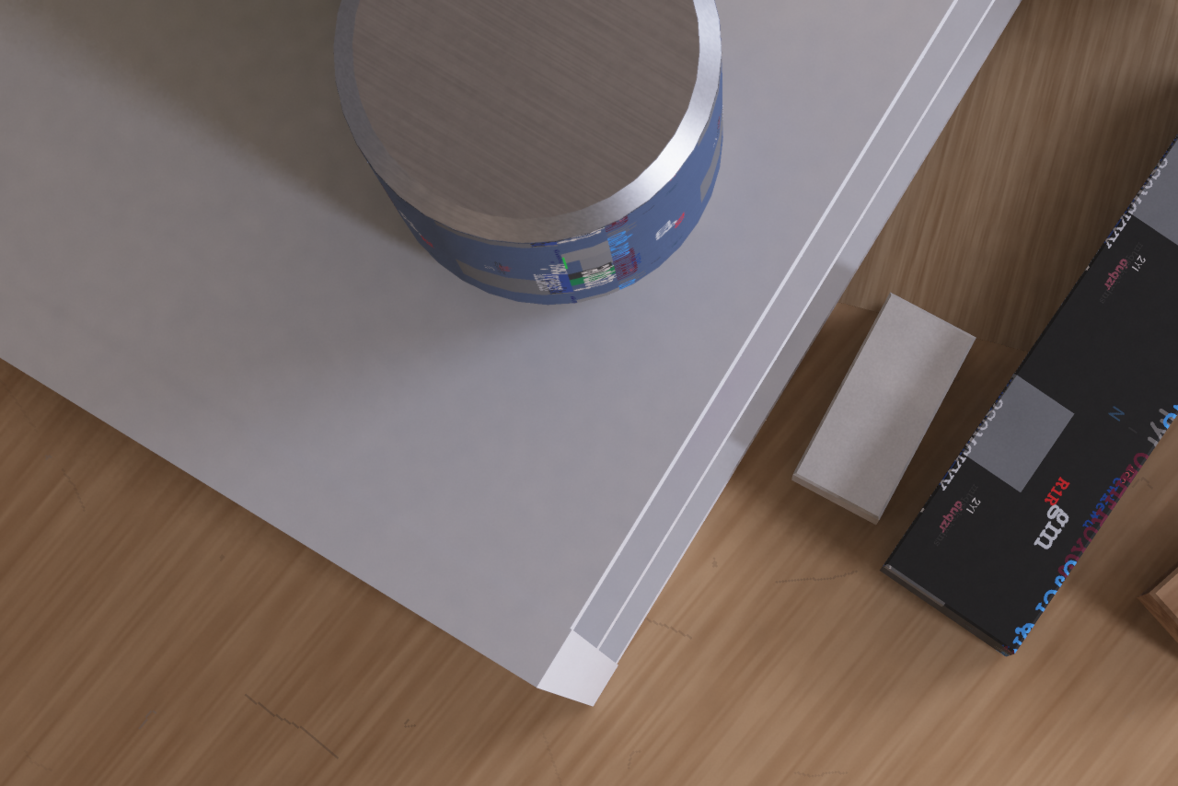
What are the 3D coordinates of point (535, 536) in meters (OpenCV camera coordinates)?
(-0.012, 0.031, 0.833)

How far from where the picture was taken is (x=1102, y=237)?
117.4cm

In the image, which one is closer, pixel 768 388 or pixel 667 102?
pixel 667 102

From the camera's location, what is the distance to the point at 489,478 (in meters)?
0.83

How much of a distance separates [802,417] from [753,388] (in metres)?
0.18

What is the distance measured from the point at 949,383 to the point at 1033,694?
99 mm

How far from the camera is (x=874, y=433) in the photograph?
114.5cm

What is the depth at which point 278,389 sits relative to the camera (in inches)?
33.00

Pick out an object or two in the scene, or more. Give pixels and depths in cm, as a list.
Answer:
- box (883, 408): 114.6 cm

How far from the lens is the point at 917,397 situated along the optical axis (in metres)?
1.15

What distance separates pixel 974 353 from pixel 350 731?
0.22 meters

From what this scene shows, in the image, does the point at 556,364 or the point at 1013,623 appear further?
the point at 1013,623

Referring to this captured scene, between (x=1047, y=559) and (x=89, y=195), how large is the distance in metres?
0.39

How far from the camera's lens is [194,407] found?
2.749 ft

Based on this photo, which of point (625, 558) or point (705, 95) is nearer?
point (705, 95)

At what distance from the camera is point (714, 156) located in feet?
2.61

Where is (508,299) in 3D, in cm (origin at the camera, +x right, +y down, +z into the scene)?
(-1.7, -2.0, 83.8)

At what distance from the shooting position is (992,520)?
1.13m
